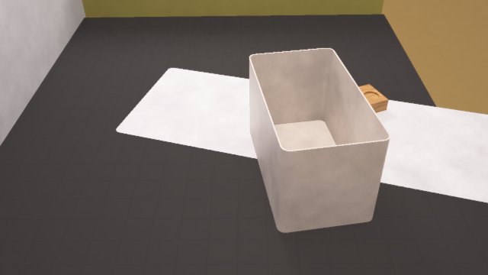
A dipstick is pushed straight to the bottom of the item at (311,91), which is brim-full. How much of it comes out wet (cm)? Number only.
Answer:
15
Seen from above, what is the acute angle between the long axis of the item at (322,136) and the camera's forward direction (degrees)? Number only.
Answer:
8
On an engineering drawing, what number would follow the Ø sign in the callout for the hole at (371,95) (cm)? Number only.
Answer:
3
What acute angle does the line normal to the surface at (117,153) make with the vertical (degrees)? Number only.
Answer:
0
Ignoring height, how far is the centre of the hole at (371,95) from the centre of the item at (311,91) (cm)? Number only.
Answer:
24
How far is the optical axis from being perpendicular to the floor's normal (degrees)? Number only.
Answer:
38
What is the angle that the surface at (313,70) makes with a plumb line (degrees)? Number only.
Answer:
0
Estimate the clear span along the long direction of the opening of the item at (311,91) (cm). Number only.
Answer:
25
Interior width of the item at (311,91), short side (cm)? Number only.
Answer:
14
